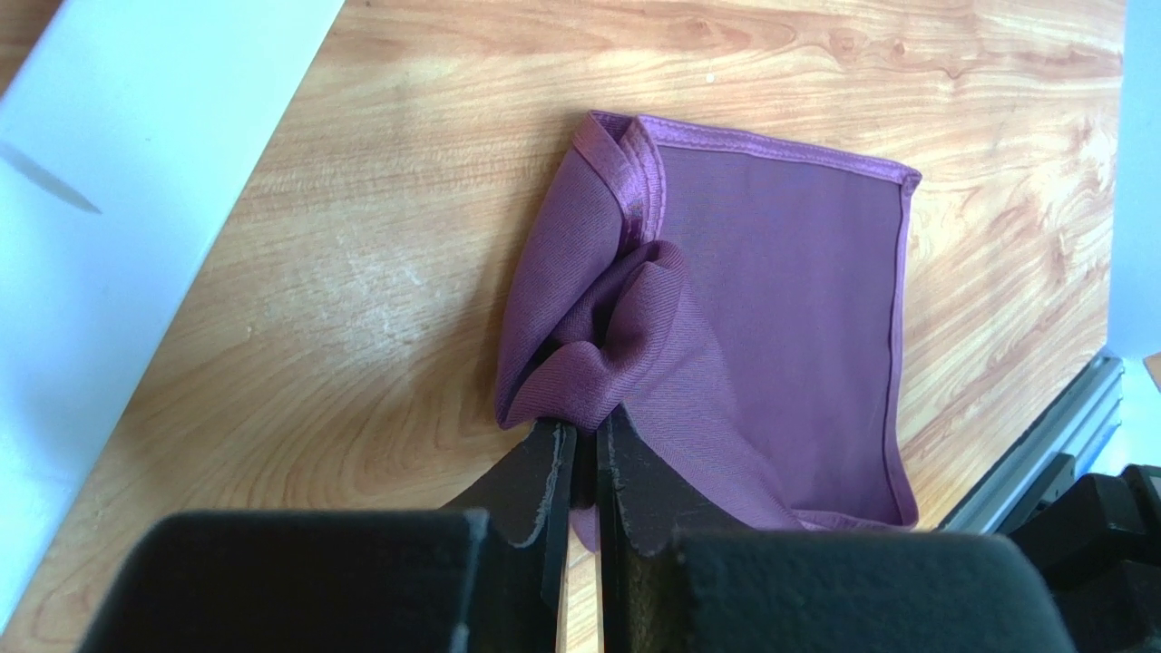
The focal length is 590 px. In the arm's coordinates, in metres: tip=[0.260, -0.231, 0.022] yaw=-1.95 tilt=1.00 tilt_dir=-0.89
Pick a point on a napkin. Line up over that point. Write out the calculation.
Napkin: at (777, 314)
Where the gripper would land: (551, 398)
Error right in the image ~ 0.100 m
Error up in the image ~ 0.023 m
Image right, in the arm's axes = (cos(yaw), sin(yaw)) = (cos(-1.95), sin(-1.95)) = (-0.370, -0.929)
Image up, in the arm's axes = (-sin(yaw), cos(yaw)) = (0.929, -0.370)
Move = error right * image right + error up * image up = 0.100 * (-0.370, -0.929) + 0.023 * (0.929, -0.370) = (-0.016, -0.101) m
Goal = tip + move = (0.260, -0.231) + (-0.016, -0.101) = (0.244, -0.332) m
Length of the move = sqrt((-0.016)**2 + (-0.101)**2) = 0.102 m
Lined up before the move (within 0.02 m)? 0.102 >= 0.02, so no
